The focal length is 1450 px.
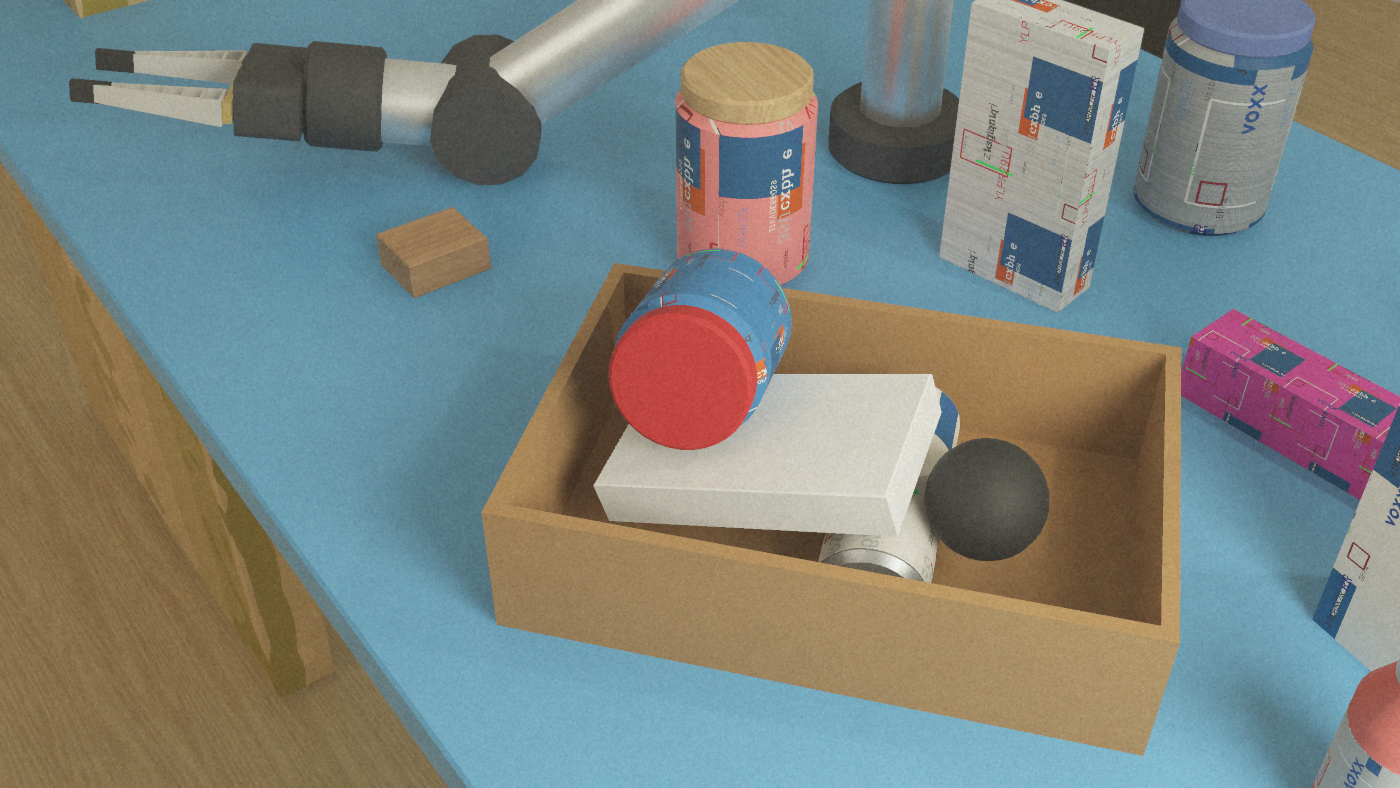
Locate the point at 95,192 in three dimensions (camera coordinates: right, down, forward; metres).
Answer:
(-0.412, -0.137, 0.985)

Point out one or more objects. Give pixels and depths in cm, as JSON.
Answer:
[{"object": "block", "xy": [433, 252], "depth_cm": 88.6}, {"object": "box", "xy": [1037, 144], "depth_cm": 82.9}]

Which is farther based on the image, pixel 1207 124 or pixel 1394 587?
pixel 1207 124

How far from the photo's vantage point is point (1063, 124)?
0.810 metres

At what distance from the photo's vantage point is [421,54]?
1142mm

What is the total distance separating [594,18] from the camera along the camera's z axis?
3.064ft

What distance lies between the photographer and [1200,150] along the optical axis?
90.3 cm

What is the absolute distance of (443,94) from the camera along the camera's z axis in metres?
0.958

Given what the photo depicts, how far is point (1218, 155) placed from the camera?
90.1cm

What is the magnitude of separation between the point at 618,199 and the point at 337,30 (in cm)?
35.0

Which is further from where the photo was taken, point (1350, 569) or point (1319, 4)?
point (1319, 4)

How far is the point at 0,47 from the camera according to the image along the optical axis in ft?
3.779

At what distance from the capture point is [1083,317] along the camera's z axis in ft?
2.875

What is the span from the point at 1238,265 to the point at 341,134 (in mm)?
588

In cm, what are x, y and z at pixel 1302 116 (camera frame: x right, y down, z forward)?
(119.7, -55.1, 287.2)

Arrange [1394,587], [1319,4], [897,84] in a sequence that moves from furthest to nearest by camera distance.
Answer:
[1319,4] > [897,84] > [1394,587]

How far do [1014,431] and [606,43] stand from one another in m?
0.372

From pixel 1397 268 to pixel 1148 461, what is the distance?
30.9 centimetres
